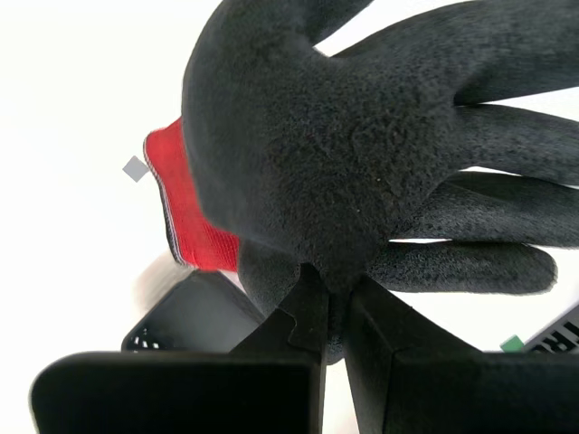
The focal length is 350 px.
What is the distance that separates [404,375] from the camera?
0.05 meters

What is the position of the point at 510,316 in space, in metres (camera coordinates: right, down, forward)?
(0.259, 0.116, 0.413)

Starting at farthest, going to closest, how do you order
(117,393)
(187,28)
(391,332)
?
1. (187,28)
2. (391,332)
3. (117,393)

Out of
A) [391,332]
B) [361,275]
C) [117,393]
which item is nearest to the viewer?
[117,393]

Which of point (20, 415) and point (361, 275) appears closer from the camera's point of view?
point (361, 275)

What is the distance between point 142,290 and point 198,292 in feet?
0.37

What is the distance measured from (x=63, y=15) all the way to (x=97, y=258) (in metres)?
0.26

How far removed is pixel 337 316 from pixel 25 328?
0.49 m

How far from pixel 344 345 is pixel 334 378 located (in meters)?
0.39

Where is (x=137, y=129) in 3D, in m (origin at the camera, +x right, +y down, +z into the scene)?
(-0.166, -0.096, 0.381)

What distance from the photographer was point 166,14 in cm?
35.7

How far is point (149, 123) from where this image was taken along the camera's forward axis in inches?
14.92

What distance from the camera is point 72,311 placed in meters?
0.43

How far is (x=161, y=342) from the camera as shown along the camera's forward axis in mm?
356

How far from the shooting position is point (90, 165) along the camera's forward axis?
0.39m

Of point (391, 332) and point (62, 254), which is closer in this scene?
point (391, 332)

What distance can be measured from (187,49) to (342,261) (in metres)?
0.35

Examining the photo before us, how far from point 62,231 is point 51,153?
0.09m

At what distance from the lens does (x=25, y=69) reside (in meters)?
0.37

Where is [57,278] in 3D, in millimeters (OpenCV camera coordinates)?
(-279, 73, 418)

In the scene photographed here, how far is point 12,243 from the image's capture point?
0.41 m

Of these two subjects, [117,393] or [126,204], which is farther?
[126,204]

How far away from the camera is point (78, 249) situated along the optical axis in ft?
1.35
